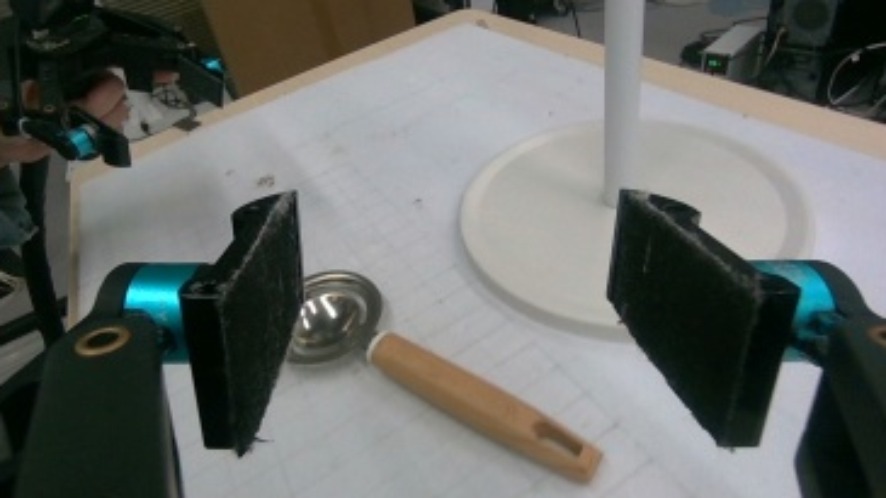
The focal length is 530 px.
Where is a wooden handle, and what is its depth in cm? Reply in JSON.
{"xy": [462, 394], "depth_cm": 24.8}
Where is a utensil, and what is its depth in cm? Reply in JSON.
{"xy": [341, 312], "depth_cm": 31.8}
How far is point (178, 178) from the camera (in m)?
0.525
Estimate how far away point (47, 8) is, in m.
0.327
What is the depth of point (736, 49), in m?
1.479
